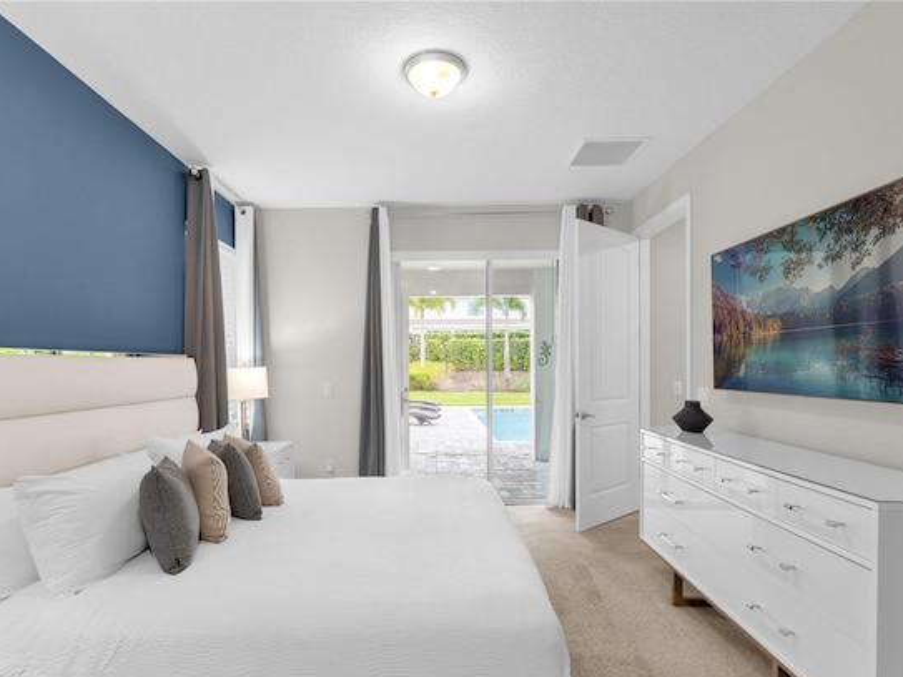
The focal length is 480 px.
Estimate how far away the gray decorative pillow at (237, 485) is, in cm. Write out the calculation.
Endpoints: (222, 441), (250, 520)
Real span ≈ 38.3 cm
Span in pixels = √((250 - 222)² + (520 - 441)²) = 84 px
Depth = focal length × real span / span in pixels = 480 × 38.3 / 84 = 218.9 cm
